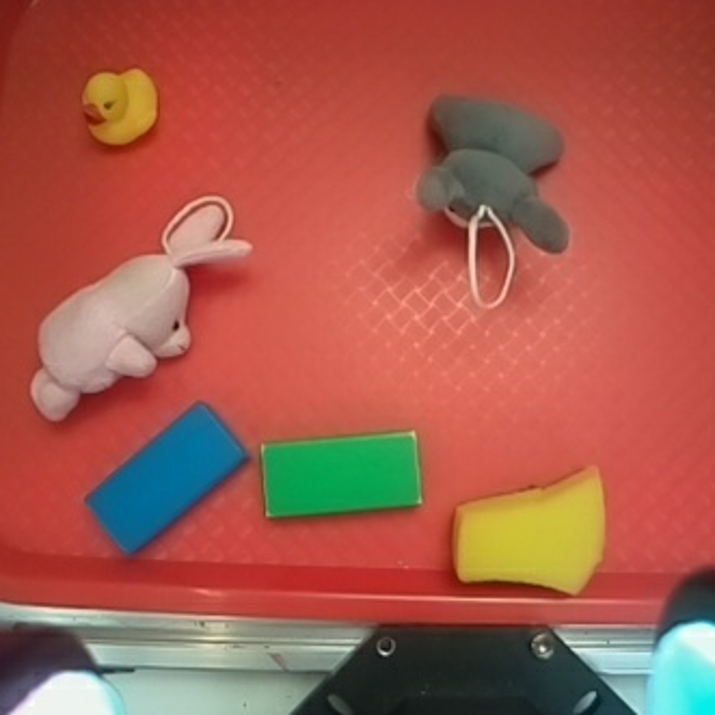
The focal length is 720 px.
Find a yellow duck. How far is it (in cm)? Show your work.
Pixel: (117, 98)
Opposite edges: (83, 108), (156, 108)
Size in pixels = 156 - 83 = 73 px
Real size ~ 3.1 cm
Distance from the camera = focal length * real size / size in pixels = 720 * 3.1 / 73 = 30.6 cm
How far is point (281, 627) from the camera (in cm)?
28.9
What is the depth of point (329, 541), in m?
0.294
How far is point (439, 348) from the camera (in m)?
0.303
